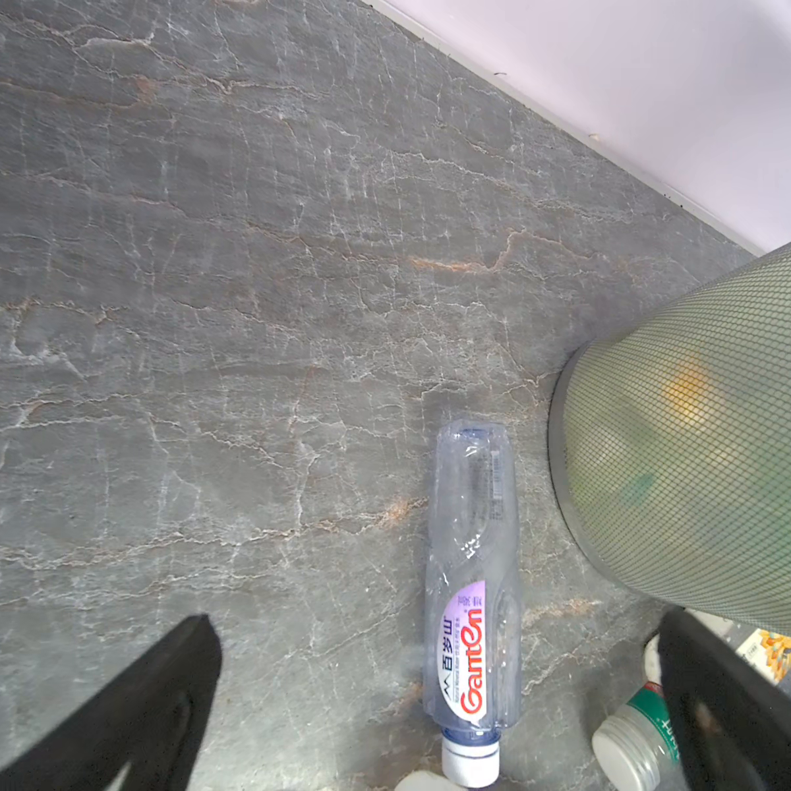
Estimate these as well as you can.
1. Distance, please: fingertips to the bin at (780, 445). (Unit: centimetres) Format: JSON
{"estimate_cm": 20.8}
